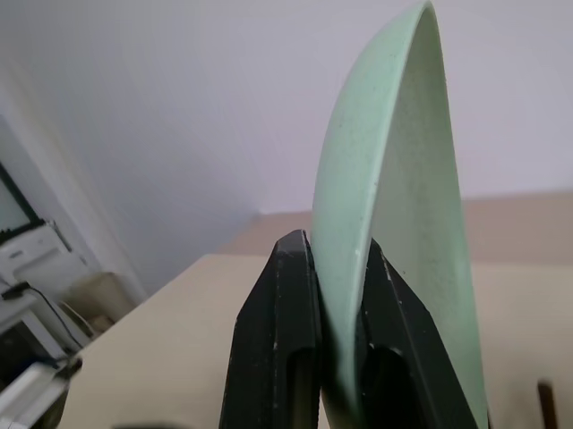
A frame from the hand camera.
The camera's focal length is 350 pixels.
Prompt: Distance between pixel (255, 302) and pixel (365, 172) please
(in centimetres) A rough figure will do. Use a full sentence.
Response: distance from pixel (255, 302) to pixel (365, 172) is roughly 3 centimetres

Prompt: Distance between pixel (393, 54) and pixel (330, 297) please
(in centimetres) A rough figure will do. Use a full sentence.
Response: distance from pixel (393, 54) to pixel (330, 297) is roughly 5 centimetres

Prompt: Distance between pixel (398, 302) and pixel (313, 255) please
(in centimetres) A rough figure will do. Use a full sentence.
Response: distance from pixel (398, 302) to pixel (313, 255) is roughly 2 centimetres

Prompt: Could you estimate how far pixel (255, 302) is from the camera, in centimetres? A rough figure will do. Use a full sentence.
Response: In camera coordinates, pixel (255, 302) has a depth of 6 centimetres.

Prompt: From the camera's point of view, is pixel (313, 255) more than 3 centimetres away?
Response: Yes

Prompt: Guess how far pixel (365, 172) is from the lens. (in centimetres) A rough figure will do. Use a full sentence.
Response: The distance from the camera to pixel (365, 172) is 6 centimetres.

